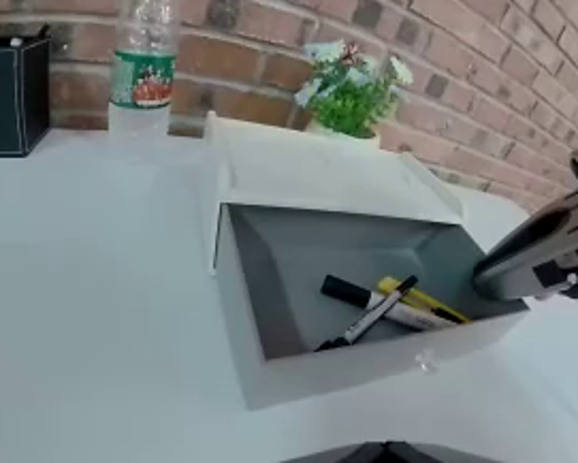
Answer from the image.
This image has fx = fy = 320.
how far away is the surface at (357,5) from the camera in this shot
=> Roughly 16.6 inches
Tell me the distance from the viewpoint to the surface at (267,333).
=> Roughly 8.3 inches
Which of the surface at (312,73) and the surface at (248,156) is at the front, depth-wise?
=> The surface at (248,156)
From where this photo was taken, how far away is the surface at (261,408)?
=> Roughly 6.8 inches
